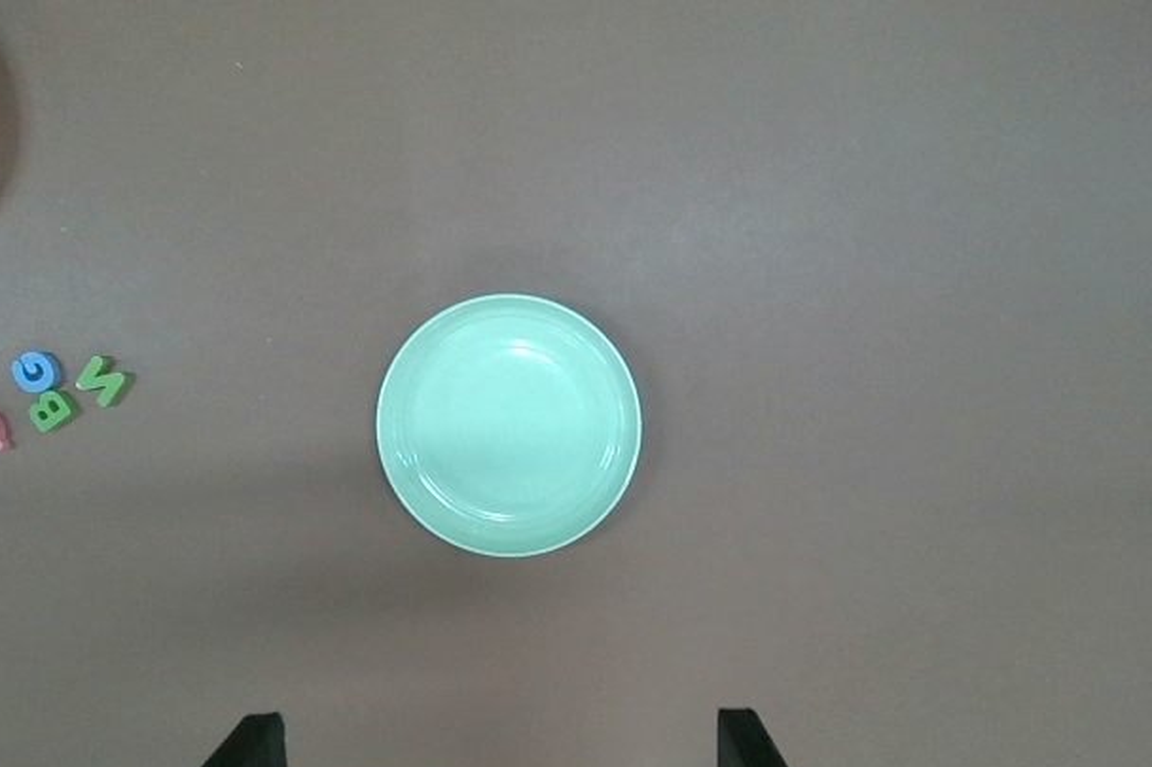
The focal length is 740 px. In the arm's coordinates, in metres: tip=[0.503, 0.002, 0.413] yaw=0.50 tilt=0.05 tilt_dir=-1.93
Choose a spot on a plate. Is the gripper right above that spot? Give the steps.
Plate: pixel (510, 417)
Spot straight below the gripper: (552, 453)
Offset right in the picture: about -0.032 m
Offset up in the picture: about 0.029 m
Picture right, in the arm's axes = (cos(yaw), sin(yaw)) = (cos(0.50), sin(0.50)) = (0.878, 0.479)
Picture up, in the arm's axes = (-sin(yaw), cos(yaw)) = (-0.479, 0.878)
Move = offset right * picture right + offset up * picture up = -0.032 * (0.878, 0.479) + 0.029 * (-0.479, 0.878) = (-0.042, 0.010) m
Target = tip + move = (0.503, 0.002) + (-0.042, 0.010) = (0.461, 0.012) m
Distance to move = sqrt((-0.042)^2 + 0.010^2) = 0.043 m
Lined up (within 0.02 m)? 0.043 >= 0.02, so no
